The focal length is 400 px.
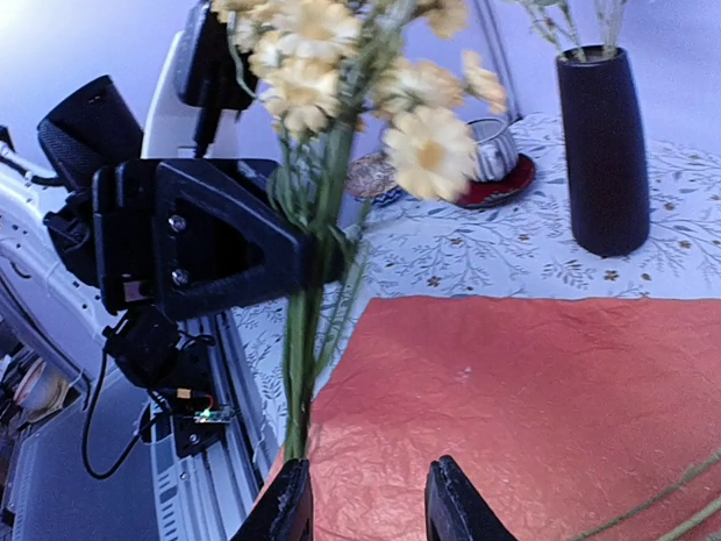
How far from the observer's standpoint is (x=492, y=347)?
362 millimetres

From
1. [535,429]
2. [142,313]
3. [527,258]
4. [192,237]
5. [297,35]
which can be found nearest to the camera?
[297,35]

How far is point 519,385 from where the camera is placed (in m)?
0.318

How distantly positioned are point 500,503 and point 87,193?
35.0 centimetres

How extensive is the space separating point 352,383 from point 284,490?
330mm

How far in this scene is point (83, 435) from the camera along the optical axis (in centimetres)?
46.5

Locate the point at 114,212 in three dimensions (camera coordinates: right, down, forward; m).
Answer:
(-0.106, -0.025, 0.147)

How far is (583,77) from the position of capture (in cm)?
27.6

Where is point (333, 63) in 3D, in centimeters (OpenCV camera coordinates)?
(-0.7, -5.2, 9.0)

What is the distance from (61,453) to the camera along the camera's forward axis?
0.487 metres

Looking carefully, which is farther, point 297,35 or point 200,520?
point 200,520

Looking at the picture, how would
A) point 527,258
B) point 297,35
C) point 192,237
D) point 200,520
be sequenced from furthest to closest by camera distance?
point 527,258, point 200,520, point 192,237, point 297,35

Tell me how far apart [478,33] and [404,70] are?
0.751 m

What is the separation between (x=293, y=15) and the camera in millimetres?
92

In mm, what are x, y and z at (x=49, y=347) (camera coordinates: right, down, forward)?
(-554, 136, 545)

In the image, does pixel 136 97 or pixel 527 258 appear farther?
pixel 136 97

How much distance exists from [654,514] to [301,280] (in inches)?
11.17

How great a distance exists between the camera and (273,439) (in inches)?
15.05

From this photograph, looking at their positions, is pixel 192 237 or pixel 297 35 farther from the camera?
pixel 192 237

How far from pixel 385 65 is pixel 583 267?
0.382m

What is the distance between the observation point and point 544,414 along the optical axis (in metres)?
0.286

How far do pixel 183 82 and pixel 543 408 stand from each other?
0.334 meters

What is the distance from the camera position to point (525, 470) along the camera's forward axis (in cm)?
25.9
